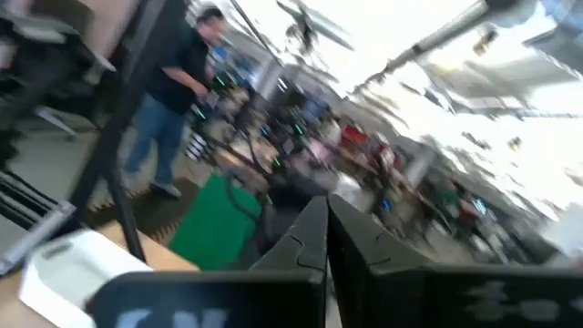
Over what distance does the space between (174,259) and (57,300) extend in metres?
0.334

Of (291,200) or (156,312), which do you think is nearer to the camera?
(156,312)

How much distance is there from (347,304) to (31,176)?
282.0 centimetres

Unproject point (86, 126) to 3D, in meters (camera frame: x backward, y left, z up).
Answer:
(-3.243, 2.259, 0.405)

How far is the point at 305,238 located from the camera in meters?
0.072

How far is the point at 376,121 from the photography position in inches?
184.69

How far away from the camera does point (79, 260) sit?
0.600m

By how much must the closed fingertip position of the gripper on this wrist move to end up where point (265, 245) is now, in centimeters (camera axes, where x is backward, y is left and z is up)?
(-23.8, 4.0, -7.9)

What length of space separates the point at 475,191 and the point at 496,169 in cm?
43.2

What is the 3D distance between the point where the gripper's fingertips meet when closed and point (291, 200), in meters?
0.269

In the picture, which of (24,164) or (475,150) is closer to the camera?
(24,164)

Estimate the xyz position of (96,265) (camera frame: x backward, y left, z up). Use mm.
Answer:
(-601, 399, -211)

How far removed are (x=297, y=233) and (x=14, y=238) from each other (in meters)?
0.784

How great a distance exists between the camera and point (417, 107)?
15.152ft

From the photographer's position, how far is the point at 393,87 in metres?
4.617

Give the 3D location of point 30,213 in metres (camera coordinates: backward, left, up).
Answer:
(-0.666, 0.591, -0.116)

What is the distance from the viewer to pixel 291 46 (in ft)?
13.233

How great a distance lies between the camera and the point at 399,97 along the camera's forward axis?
4.632m

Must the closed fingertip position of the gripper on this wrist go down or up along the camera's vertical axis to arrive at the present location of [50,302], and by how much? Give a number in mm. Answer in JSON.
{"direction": "down", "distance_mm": 213}

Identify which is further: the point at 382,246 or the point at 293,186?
the point at 293,186

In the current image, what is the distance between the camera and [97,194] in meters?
0.613

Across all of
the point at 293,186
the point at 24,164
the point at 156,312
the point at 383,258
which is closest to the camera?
the point at 156,312

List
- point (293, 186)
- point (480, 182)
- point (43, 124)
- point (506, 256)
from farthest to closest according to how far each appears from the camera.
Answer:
1. point (480, 182)
2. point (506, 256)
3. point (43, 124)
4. point (293, 186)

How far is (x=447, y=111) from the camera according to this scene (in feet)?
15.024

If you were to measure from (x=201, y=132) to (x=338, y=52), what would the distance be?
269.2cm

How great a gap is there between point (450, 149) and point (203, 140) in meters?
3.947

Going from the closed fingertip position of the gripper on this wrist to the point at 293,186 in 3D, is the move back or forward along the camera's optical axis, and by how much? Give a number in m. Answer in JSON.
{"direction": "forward", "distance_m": 0.263}
